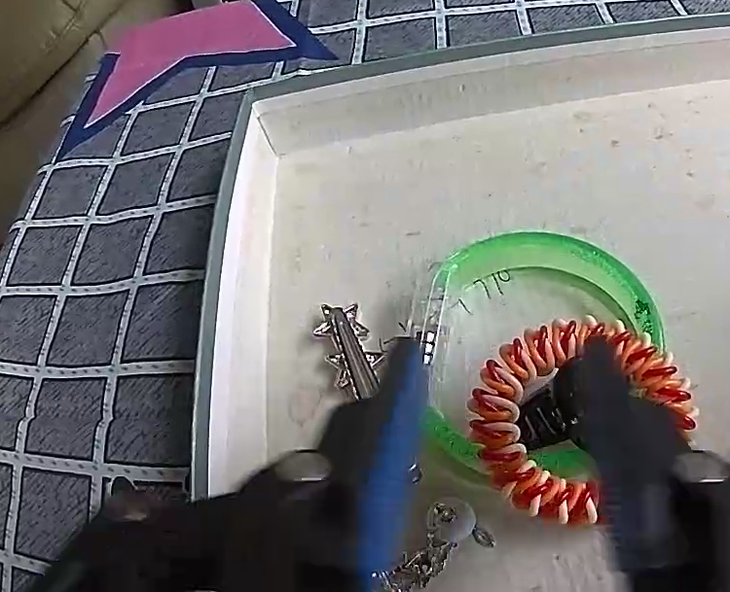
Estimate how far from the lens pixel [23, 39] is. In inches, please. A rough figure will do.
26
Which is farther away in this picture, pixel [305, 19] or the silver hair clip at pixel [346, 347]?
pixel [305, 19]
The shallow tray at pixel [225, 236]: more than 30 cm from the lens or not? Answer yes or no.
No.
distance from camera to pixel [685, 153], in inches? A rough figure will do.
8
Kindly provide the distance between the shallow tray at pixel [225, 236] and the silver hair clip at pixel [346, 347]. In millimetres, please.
53
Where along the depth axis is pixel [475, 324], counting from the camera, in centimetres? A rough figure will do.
18
